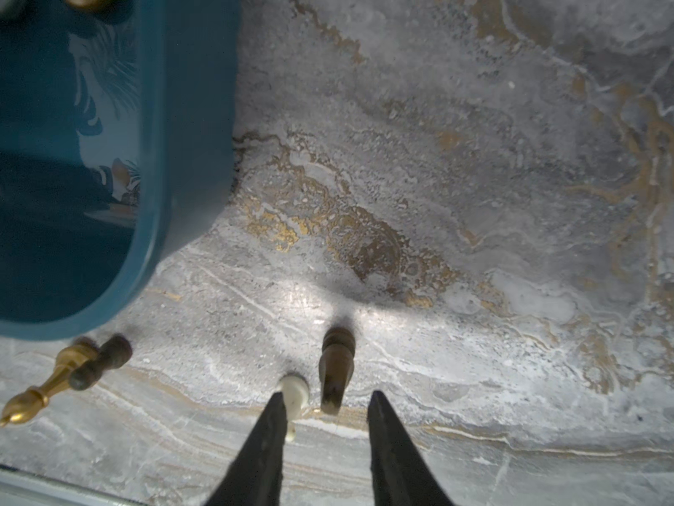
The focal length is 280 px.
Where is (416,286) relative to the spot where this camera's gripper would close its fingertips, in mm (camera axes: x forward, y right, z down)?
(37, 39, -34)

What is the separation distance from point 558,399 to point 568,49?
5.63 inches

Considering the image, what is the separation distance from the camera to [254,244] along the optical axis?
0.135 m

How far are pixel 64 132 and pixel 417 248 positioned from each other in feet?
0.555

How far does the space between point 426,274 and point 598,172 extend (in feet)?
0.249

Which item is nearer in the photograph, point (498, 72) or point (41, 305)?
point (41, 305)

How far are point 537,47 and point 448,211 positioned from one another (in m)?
0.063

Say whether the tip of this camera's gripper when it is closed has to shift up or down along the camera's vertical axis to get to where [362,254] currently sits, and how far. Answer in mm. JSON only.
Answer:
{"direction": "up", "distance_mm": 48}

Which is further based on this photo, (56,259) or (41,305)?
(56,259)

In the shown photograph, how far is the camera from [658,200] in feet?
0.379

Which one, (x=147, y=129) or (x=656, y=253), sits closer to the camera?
(x=147, y=129)

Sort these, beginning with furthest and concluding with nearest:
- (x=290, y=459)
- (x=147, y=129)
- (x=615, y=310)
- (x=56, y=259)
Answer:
(x=290, y=459)
(x=615, y=310)
(x=56, y=259)
(x=147, y=129)

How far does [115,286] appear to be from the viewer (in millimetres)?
71

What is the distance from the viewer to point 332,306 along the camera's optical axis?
0.457ft

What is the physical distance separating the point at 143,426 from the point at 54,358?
0.209 ft

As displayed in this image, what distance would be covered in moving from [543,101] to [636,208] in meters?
0.056

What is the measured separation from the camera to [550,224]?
121 millimetres

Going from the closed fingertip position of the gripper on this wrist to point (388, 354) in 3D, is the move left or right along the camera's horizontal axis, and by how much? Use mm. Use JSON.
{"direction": "right", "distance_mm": 27}

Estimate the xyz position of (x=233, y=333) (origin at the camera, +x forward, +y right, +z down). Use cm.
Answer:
(14.8, -5.5, 3.9)

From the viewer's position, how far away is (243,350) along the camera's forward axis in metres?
0.150

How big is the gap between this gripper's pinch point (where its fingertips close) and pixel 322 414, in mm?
69

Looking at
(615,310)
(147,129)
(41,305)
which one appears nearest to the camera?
(147,129)

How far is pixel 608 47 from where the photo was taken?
10.4 cm

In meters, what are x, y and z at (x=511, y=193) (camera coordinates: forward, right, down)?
(0.119, 0.072, -0.023)

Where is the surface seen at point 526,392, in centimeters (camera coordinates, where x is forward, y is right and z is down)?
(14.2, 9.3, 6.4)

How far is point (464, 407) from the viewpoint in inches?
5.81

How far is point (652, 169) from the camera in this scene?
0.370ft
